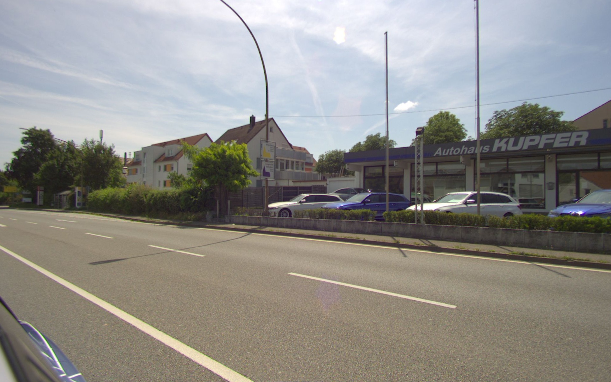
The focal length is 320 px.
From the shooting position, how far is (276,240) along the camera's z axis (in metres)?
10.7

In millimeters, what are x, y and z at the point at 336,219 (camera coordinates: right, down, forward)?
(1408, 1109, 12440)

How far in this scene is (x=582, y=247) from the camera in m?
7.42

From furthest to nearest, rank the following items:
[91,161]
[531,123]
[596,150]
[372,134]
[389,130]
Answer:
1. [372,134]
2. [91,161]
3. [531,123]
4. [596,150]
5. [389,130]

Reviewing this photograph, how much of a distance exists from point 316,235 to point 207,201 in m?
10.3

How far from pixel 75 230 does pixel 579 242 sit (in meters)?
19.2

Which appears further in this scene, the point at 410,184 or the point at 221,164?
the point at 410,184

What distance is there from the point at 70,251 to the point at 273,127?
3555cm

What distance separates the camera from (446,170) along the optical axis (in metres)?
21.9

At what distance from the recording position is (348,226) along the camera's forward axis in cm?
1164

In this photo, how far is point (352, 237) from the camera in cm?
1008

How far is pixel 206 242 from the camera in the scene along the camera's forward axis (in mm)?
10490

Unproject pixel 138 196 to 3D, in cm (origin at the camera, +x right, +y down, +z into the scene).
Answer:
(-1283, 49, 2513)

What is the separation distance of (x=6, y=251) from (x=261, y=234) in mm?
7720

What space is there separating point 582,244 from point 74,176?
61442 millimetres

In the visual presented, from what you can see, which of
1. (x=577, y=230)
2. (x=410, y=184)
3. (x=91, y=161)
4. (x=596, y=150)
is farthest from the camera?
(x=91, y=161)

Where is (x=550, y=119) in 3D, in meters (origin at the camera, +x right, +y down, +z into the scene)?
(27.47, -7.48, 34.94)

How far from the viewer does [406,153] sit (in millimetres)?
20049

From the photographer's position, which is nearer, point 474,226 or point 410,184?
point 474,226

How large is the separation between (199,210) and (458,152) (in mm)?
15439

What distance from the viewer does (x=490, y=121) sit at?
4111 centimetres

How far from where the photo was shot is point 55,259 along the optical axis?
7.75 metres

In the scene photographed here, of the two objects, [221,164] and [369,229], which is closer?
[369,229]
